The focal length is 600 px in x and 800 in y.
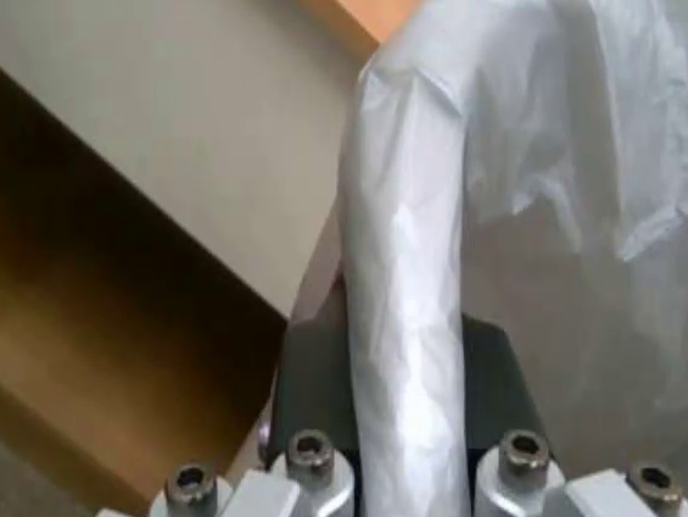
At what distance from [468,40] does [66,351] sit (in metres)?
0.553

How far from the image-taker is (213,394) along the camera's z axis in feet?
2.104

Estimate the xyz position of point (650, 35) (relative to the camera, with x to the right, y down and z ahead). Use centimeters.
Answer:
(5.8, -3.1, 11.5)

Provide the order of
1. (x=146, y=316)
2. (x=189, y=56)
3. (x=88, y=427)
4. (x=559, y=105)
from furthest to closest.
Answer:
(x=146, y=316) > (x=88, y=427) > (x=189, y=56) > (x=559, y=105)

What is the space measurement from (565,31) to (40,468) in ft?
1.849

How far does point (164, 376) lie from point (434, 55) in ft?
1.875

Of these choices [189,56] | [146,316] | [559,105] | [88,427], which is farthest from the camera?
[146,316]

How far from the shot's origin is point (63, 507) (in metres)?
0.537

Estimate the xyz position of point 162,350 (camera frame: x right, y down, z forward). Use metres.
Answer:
(-0.196, 0.075, 0.633)

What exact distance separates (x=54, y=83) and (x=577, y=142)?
364 mm

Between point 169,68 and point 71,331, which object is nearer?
point 169,68

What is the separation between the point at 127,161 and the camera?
0.402 m

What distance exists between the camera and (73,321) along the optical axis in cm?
58.5

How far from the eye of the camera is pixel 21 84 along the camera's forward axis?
0.391 metres

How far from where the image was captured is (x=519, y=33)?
0.104m

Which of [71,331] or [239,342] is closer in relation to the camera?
[71,331]

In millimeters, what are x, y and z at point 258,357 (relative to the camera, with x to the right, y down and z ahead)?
(-104, 91, 718)

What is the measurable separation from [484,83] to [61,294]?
1.921 feet

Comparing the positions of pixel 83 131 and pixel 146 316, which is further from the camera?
pixel 146 316

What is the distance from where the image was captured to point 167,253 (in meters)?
0.722

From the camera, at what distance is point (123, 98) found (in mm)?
383

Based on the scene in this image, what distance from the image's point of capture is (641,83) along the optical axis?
0.117 meters
